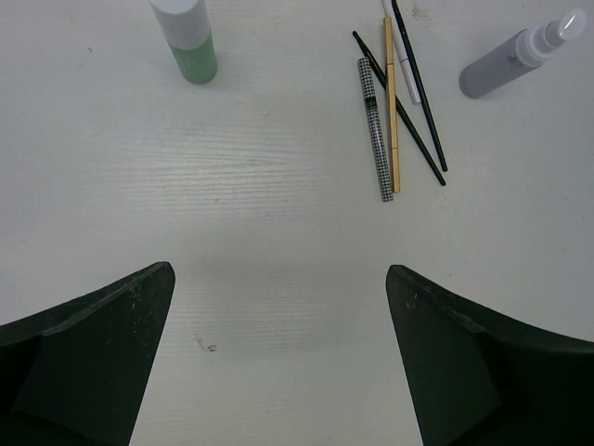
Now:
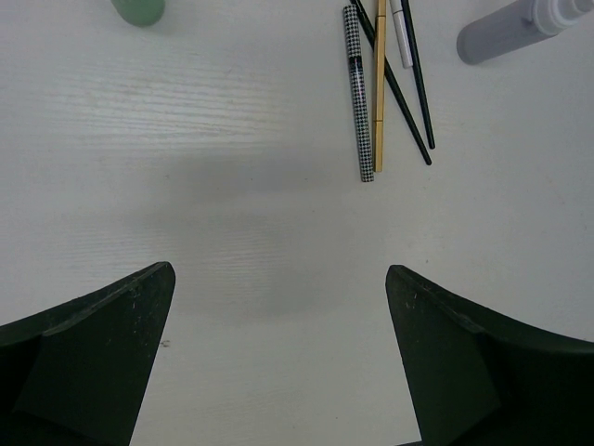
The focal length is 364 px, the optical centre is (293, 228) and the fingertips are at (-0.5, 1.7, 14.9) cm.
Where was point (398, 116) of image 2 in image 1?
[411, 144]
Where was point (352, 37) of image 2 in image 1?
[366, 82]
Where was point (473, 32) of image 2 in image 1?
[471, 71]
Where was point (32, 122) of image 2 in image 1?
[114, 159]
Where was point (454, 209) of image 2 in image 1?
[472, 225]
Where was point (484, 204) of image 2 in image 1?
[501, 220]
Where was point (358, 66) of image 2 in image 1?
[373, 104]
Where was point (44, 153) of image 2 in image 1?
[121, 183]
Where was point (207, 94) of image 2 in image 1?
[249, 133]
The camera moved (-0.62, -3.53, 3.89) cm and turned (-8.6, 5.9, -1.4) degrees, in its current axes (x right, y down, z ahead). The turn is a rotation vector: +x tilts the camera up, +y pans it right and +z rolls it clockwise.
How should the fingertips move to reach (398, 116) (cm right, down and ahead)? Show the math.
Same point in image 1: (411, 144)
Lens distortion: small
Without the rotation = (411, 144) rotated by (8.6, -5.9, 1.4) degrees = (378, 90)
Disparity in y = 90 - 116 = -26 px
Pixels from centre = 90 - 228 = -138 px
Depth = (focal length * move down - pixels from centre * move ahead) / disparity = (364 * (-3.53) - (-138) * 3.89) / (-26) = (-1284.92 - (-536.82)) / (-26) = -748.1 / (-26) = 28.8 cm
Right of the camera = (x - centre x) * depth / focal length = (398 - 293) * 28.8 / 364 = 8.3 cm
Down from the camera = (y - centre y) * depth / focal length = (116 - 228) * 28.8 / 364 = -8.9 cm
Offset = (right, down, depth) - fingertips = (8.3, -8.9, 28.8) - (-0.5, 1.7, 14.9) = (8.8, -10.6, 13.9) cm
Between the fingers? no
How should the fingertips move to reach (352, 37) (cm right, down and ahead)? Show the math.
Same point in image 1: (366, 82)
Lens distortion: small
Without the rotation = (366, 82) rotated by (8.6, -5.9, 1.4) degrees = (336, 19)
Disparity in y = 19 - 37 = -18 px
Pixels from centre = 19 - 228 = -209 px
Depth = (focal length * move down - pixels from centre * move ahead) / disparity = (364 * (-3.53) - (-209) * 3.89) / (-18) = (-1284.92 - (-813.01)) / (-18) = -471.91 / (-18) = 26.2 cm
Right of the camera = (x - centre x) * depth / focal length = (352 - 293) * 26.2 / 364 = 4.2 cm
Down from the camera = (y - centre y) * depth / focal length = (37 - 228) * 26.2 / 364 = -13.7 cm
Offset = (right, down, depth) - fingertips = (4.2, -13.7, 26.2) - (-0.5, 1.7, 14.9) = (4.7, -15.4, 11.3) cm
Between the fingers? no
